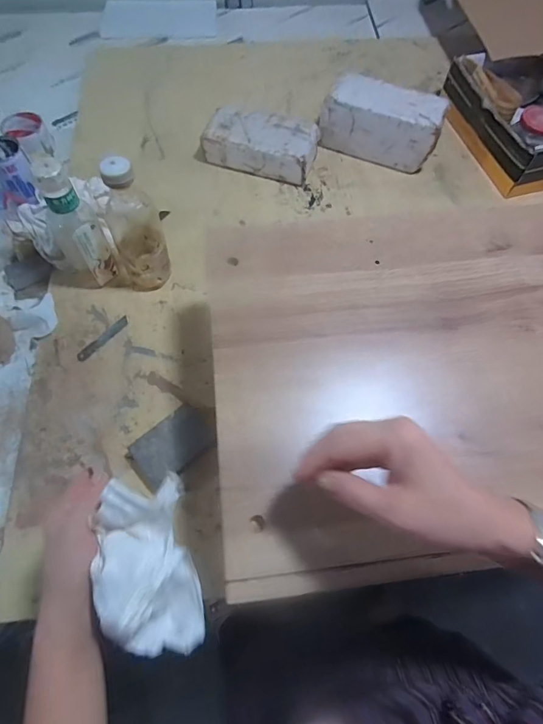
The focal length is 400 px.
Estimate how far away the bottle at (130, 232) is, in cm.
57.7
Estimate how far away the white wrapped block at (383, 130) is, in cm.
78.2
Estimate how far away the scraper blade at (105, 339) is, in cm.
61.9
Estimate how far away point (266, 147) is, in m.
0.744
